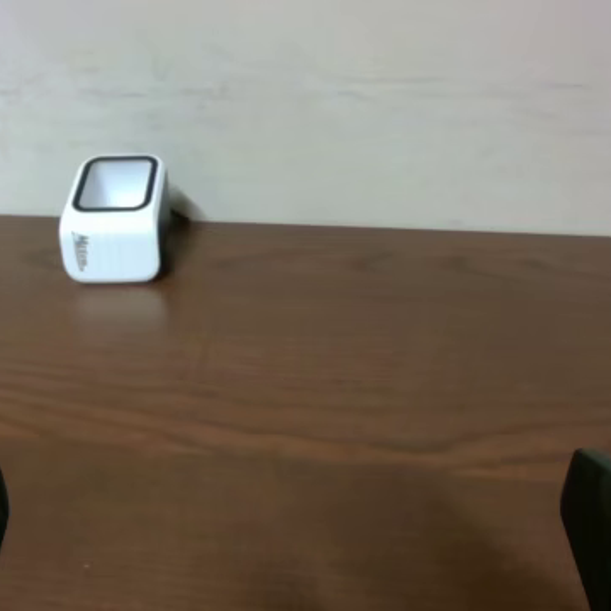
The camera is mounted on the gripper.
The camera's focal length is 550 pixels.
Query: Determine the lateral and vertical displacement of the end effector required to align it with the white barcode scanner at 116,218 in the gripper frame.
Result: 5.7 inches left; 2.4 inches down.
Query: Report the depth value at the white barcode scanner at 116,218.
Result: 18.8 inches.
